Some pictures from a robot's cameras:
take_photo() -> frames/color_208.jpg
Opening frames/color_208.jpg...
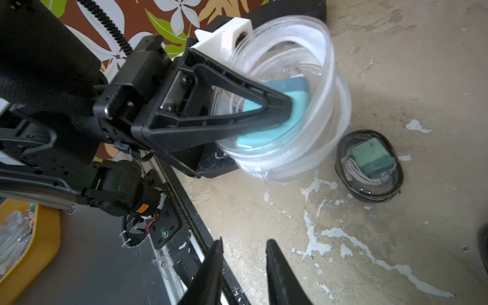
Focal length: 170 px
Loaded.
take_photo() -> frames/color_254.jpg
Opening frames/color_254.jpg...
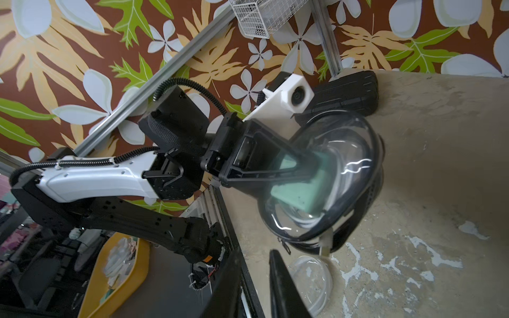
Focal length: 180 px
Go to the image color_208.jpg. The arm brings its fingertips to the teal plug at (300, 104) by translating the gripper 32 mm right, 67 mm up and 35 mm forward.
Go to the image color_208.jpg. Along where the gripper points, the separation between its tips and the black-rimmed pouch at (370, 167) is 161 mm.
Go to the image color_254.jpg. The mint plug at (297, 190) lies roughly 63 mm from the fingertips.
